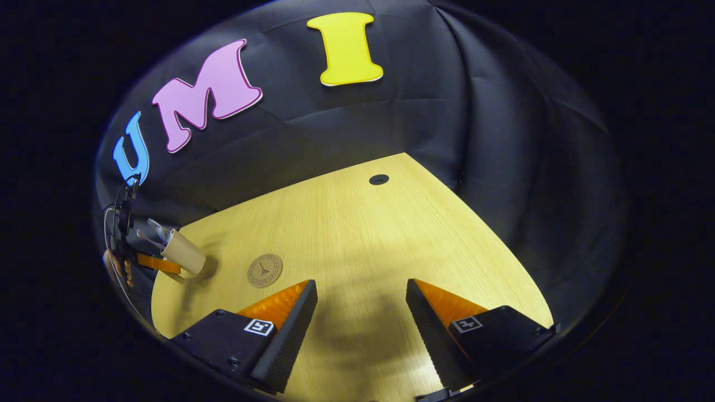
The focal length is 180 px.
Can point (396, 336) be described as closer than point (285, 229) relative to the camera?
Yes

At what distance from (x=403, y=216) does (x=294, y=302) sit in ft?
0.927

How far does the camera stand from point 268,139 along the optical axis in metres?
0.428

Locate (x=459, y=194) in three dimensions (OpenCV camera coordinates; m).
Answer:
(0.373, -0.047, 0.587)

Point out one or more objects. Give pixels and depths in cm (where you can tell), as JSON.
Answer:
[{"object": "cup", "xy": [183, 252]}, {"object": "coaster", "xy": [265, 270], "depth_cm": 30.7}]

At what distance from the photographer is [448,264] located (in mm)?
237

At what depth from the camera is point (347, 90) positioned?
1.244ft

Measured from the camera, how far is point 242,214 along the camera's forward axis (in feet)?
1.703

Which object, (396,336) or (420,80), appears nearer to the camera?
(396,336)

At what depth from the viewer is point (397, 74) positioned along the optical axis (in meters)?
0.356

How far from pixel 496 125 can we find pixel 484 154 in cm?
11.5

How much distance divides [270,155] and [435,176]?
560mm

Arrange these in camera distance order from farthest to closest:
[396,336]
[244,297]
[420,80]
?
[420,80] > [244,297] > [396,336]

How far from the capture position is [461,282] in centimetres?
20.4

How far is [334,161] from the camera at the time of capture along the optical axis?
0.549 meters

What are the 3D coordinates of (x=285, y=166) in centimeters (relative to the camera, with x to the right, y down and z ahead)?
(-22.8, -14.0, 51.6)

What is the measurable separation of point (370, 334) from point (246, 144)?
1.854ft

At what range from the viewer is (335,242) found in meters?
0.334
